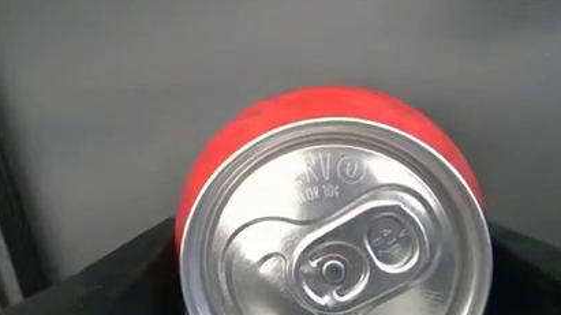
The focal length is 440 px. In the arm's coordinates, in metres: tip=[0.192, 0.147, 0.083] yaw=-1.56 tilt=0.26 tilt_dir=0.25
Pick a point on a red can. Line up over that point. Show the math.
Red can: at (333, 273)
Spot straight below the gripper: (324, 238)
Error right in the picture ≈ 0.001 m
Error up in the picture ≈ 0.003 m
Picture right, in the arm's axes = (cos(yaw), sin(yaw)) = (cos(-1.56), sin(-1.56)) = (0.011, -1.000)
Picture up, in the arm's axes = (-sin(yaw), cos(yaw)) = (1.000, 0.011)
Move = error right × picture right + error up × picture up = 0.001 × (0.011, -1.000) + 0.003 × (1.000, 0.011) = (0.003, -0.001) m
Target = tip + move = (0.192, 0.147) + (0.003, -0.001) = (0.195, 0.146) m
Distance to move = √(0.003² + (-0.001)²) = 0.003 m
Lined up before the move (within 0.02 m)? 0.003 < 0.02, so yes
